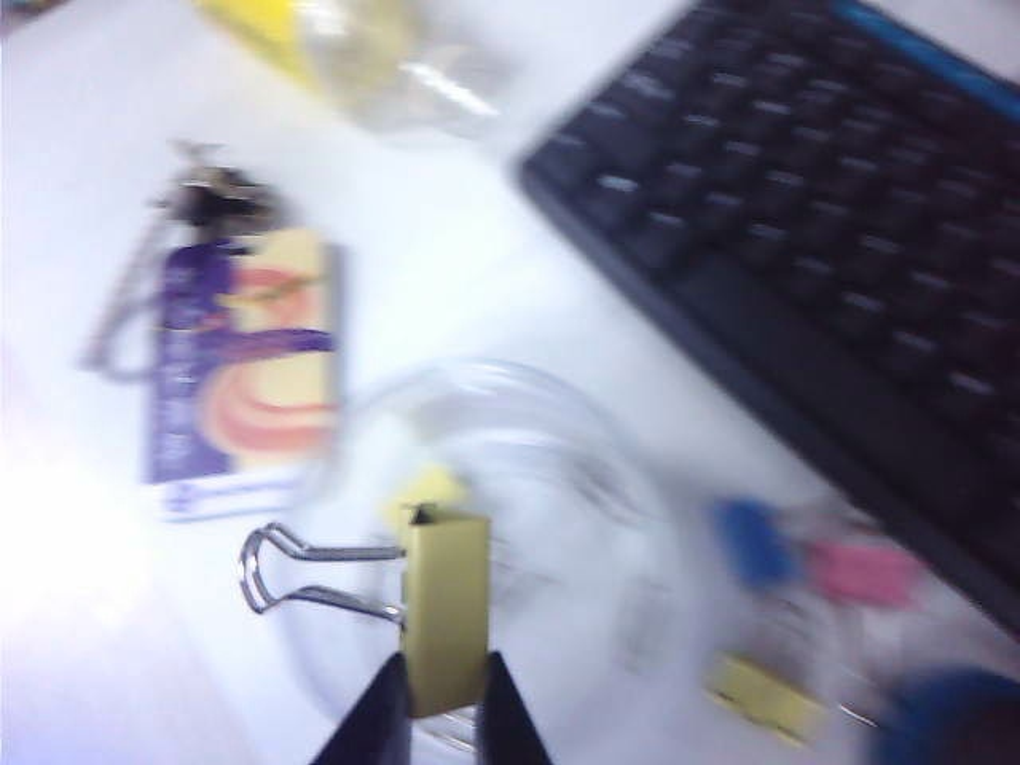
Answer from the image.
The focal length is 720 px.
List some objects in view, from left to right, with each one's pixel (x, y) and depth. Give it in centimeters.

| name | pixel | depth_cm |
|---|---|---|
| purple and yellow card | [244, 400] | 26.6 |
| clear plastic bag | [389, 66] | 28.4 |
| clear glass bowl | [588, 582] | 23.0 |
| black keyboard | [816, 203] | 24.8 |
| pink binder clip | [878, 572] | 21.3 |
| dark blue round object | [928, 717] | 18.2 |

